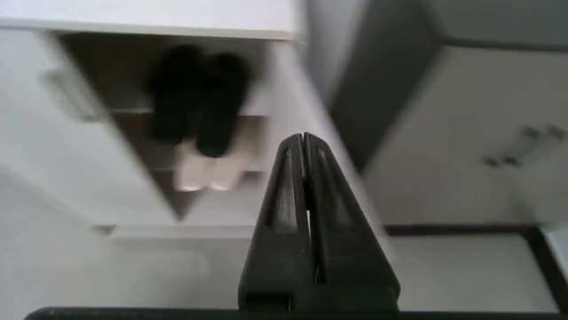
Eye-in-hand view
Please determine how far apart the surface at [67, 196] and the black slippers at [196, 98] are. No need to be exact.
distance from the surface at [67, 196] to the black slippers at [196, 98] is roughly 20 in

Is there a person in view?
No, there is no person in view.

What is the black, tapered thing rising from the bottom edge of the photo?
The gripper's fingers

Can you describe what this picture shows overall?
A black gripper points into the scene from the bottom of a blurry indoor view. On the left, a white cabinet stands open with dark and pale footwear on its shelves. On the right is another pale cabinet with its doors closed and a dark side panel.

